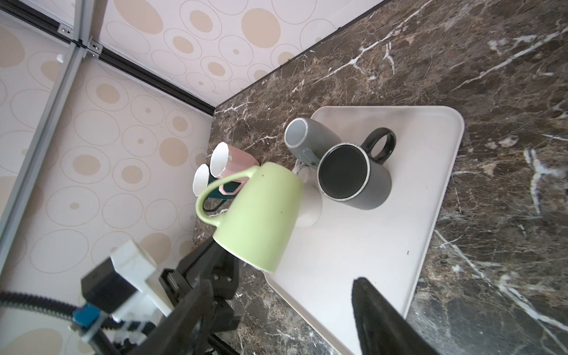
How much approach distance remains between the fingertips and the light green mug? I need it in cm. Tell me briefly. About 9.9 cm along the axis.
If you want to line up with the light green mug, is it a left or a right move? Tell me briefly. Should be left.
